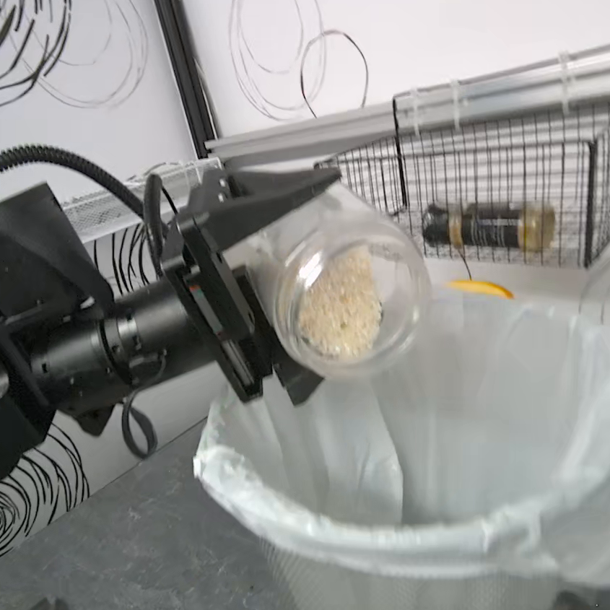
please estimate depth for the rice approx. 24.9 cm
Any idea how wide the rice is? approx. 4.4 cm
